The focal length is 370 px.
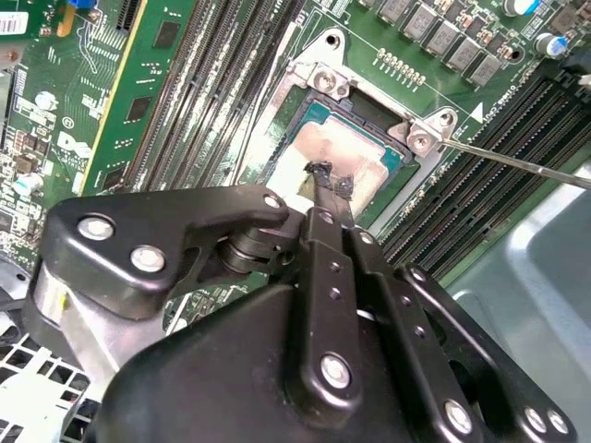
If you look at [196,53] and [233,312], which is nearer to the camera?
[233,312]

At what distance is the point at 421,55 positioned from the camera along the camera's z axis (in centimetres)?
13.8

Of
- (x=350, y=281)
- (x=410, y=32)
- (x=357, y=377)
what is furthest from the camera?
(x=410, y=32)

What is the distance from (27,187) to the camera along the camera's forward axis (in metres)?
0.17

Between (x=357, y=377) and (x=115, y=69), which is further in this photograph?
(x=115, y=69)

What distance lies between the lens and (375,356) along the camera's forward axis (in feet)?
0.26

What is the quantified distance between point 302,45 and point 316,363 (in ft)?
0.39

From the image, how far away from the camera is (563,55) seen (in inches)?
5.19

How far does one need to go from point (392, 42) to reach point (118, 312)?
129mm

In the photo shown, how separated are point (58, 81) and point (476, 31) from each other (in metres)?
0.17

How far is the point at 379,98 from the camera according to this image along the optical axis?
14.5 cm

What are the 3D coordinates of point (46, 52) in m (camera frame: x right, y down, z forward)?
(-0.100, -0.068, 0.146)

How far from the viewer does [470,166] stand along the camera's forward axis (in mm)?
158

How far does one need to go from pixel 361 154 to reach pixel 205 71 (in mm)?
70

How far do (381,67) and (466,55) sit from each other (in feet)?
0.10

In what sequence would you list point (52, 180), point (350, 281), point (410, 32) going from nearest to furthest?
point (350, 281), point (410, 32), point (52, 180)

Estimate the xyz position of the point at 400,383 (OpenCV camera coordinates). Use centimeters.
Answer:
(2.2, 3.3, 7.4)

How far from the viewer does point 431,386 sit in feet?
0.23

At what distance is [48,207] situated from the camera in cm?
18.6

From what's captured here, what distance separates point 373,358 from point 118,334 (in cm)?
5.1

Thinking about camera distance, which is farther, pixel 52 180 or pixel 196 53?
pixel 52 180

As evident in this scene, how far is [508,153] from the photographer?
0.504ft

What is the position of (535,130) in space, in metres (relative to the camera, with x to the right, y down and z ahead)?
(0.098, -0.036, 0.147)
